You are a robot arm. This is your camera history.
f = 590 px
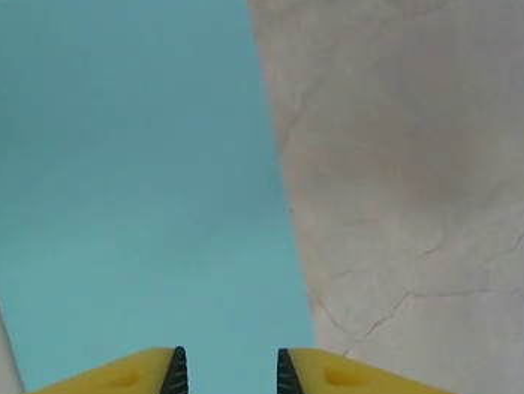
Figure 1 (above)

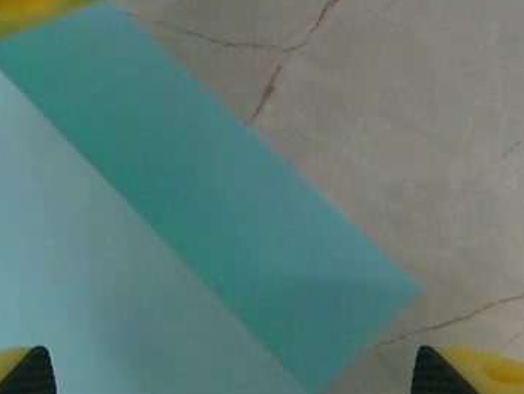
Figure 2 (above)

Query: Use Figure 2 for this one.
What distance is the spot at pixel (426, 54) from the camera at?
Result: 122 millimetres
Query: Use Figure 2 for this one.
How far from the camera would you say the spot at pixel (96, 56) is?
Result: 141 millimetres
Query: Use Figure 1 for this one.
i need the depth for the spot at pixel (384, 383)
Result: 78 millimetres
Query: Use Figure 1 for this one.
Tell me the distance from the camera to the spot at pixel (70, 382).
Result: 77 millimetres
